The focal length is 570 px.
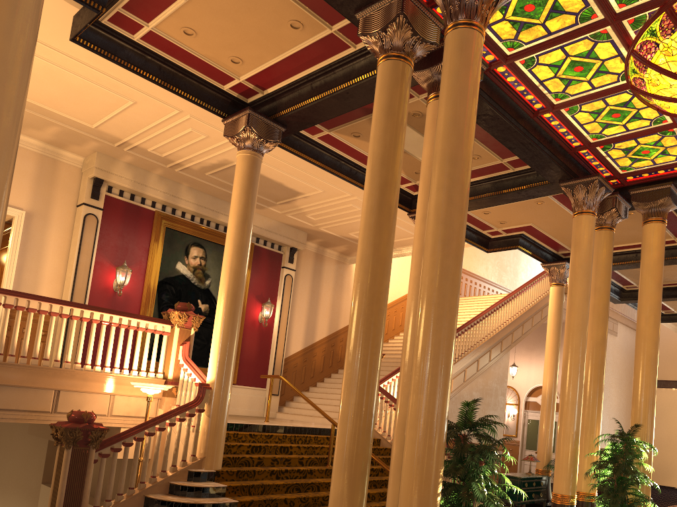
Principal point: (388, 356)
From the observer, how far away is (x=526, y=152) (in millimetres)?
8471

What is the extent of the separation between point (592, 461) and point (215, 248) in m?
9.28

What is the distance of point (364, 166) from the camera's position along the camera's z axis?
399 inches

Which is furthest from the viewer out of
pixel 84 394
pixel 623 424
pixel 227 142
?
pixel 623 424

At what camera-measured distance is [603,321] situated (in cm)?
961

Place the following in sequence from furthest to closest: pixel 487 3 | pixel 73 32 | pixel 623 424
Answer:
pixel 623 424, pixel 73 32, pixel 487 3

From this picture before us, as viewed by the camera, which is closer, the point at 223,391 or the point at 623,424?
the point at 223,391

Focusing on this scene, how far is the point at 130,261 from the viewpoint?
11784 mm

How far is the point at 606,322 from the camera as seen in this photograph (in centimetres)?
964

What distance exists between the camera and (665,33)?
19.2 ft

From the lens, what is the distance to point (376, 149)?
5539 mm

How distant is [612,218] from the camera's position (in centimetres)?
975

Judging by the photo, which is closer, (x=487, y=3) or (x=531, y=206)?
(x=487, y=3)

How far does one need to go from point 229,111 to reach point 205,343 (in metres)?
6.04

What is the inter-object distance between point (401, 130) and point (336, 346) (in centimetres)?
1114

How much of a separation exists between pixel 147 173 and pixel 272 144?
182 inches

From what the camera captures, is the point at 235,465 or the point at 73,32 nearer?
the point at 73,32

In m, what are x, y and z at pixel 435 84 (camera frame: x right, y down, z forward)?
(0.52, -2.97, 6.27)

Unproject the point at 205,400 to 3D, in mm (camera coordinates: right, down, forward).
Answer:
(-2389, 600, 7719)

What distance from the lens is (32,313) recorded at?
7.28 metres

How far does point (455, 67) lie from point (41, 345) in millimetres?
9344

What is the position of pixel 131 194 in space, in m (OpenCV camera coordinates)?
(-5.21, -3.31, 11.79)

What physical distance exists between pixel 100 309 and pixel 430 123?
5049mm
